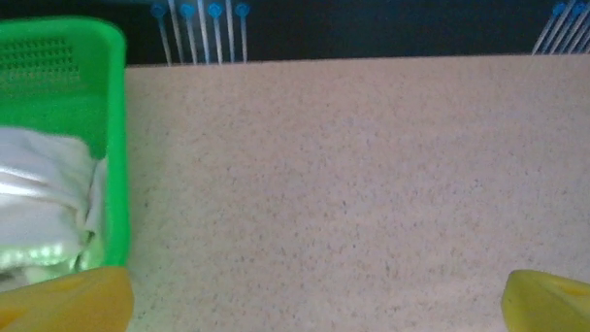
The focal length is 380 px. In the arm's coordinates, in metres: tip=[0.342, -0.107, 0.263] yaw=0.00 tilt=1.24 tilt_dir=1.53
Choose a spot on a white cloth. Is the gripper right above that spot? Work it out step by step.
White cloth: pixel (52, 183)
Where the gripper would land: below the picture
Offset right in the picture ~ -0.198 m
Offset up in the picture ~ 0.147 m
Picture right, in the arm's axes = (cos(yaw), sin(yaw)) = (cos(0.00), sin(0.00)) = (1.000, 0.000)
Picture up, in the arm's axes = (-sin(yaw), cos(yaw)) = (0.000, 1.000)
Move = offset right * picture right + offset up * picture up = -0.198 * (1.000, 0.000) + 0.147 * (0.000, 1.000) = (-0.198, 0.147) m
Target = tip + move = (0.342, -0.107) + (-0.198, 0.147) = (0.144, 0.040) m
Distance to move = sqrt((-0.198)**2 + 0.147**2) = 0.247 m
Lined up (within 0.02 m)? 0.247 >= 0.02, so no
